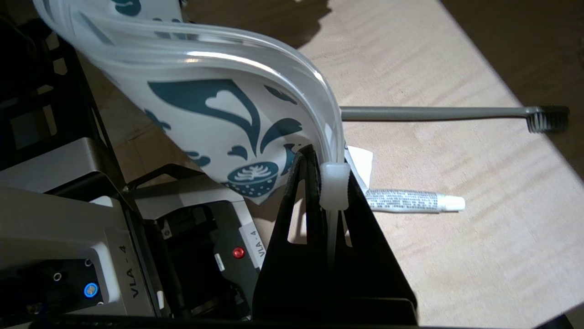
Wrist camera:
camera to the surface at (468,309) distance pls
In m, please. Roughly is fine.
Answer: 0.18 m
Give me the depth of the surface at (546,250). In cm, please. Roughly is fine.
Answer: 18 cm
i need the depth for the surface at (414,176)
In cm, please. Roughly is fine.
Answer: 20 cm
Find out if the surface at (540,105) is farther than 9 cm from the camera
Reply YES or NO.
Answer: YES
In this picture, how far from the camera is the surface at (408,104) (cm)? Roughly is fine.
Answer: 22 cm
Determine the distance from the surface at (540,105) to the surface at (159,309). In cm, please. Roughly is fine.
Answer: 43 cm
